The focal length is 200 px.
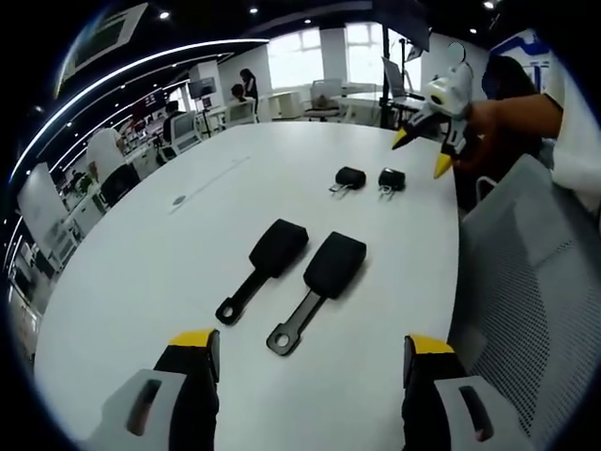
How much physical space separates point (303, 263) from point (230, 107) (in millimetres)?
2825

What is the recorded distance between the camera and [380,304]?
20.2cm

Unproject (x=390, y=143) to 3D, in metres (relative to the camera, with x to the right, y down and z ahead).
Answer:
(0.250, -0.301, 0.531)

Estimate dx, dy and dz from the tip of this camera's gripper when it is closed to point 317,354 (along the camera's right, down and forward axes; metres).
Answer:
(0.005, 0.054, 0.057)

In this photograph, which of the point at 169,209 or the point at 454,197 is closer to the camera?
the point at 454,197

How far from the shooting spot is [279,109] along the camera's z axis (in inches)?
133.28

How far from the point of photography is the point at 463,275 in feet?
0.752

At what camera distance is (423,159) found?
447mm

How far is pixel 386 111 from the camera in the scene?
32.67 inches

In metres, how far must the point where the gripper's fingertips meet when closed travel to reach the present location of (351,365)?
0.085

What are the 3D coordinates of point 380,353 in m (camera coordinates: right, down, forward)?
(0.070, 0.112, 0.165)

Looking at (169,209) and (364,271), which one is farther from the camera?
(169,209)

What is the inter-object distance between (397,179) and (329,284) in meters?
0.258

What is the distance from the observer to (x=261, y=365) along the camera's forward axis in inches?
6.58

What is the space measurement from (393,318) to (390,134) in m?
0.639

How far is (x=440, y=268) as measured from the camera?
0.223 metres

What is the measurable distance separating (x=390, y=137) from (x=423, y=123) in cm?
31.8

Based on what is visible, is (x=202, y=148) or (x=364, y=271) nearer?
(x=364, y=271)

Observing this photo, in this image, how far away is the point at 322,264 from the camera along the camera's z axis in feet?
0.715

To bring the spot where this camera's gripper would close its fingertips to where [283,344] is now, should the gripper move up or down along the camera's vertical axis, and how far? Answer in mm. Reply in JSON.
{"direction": "down", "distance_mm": 46}

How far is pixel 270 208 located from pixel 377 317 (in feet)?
0.813

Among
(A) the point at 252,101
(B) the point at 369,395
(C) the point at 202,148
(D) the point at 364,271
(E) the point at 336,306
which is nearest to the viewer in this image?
(B) the point at 369,395

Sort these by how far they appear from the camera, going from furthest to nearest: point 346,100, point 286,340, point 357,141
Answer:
point 346,100 → point 357,141 → point 286,340

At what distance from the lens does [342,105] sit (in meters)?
2.116

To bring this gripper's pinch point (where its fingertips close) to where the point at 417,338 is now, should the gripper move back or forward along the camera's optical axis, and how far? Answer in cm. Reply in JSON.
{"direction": "back", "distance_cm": 2.7}

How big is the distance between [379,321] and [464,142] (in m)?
0.327

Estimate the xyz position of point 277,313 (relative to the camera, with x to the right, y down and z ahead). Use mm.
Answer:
(-36, 81, 208)
